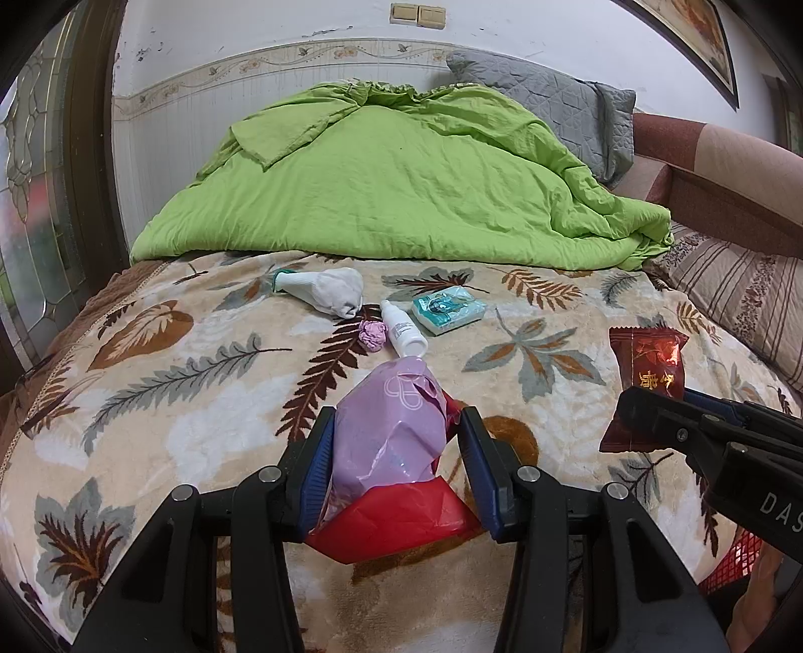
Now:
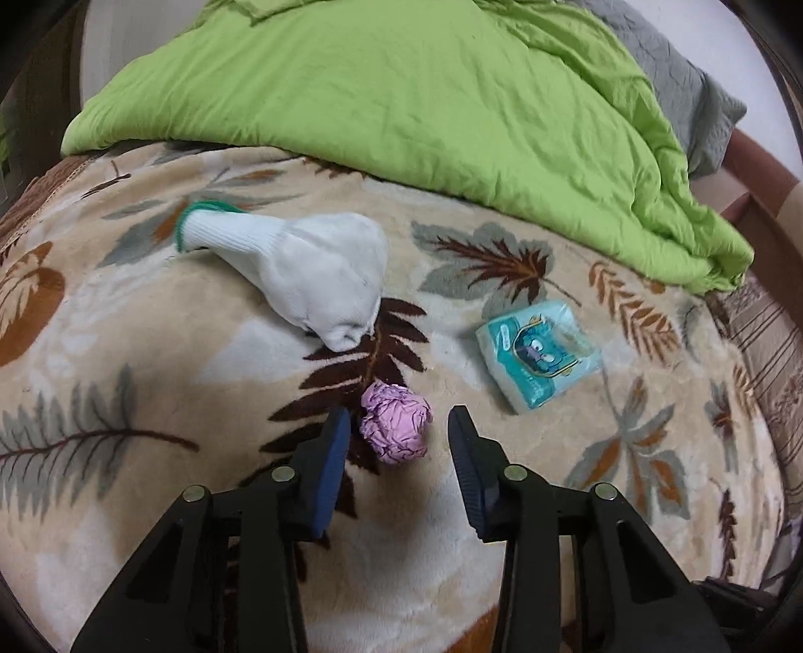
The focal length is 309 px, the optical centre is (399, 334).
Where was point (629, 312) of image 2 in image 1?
[536, 290]
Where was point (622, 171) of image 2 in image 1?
[533, 202]
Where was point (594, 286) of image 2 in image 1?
[506, 282]
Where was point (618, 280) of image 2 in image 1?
[533, 276]
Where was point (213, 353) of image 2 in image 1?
[295, 325]
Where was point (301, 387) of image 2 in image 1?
[333, 333]
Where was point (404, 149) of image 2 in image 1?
[371, 238]
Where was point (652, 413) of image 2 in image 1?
[551, 333]
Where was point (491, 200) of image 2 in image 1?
[430, 254]
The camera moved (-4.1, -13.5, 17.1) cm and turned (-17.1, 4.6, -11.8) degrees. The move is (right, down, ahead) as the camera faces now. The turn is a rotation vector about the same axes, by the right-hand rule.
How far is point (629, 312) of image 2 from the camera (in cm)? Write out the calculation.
Match in image 1: (536, 290)
Lens distortion: too large to triangulate
Depth ≈ 26.5 cm
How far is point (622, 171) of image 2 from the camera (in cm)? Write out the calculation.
Match in image 1: (533, 202)
Lens distortion: too large to triangulate
Depth ≈ 36.5 cm
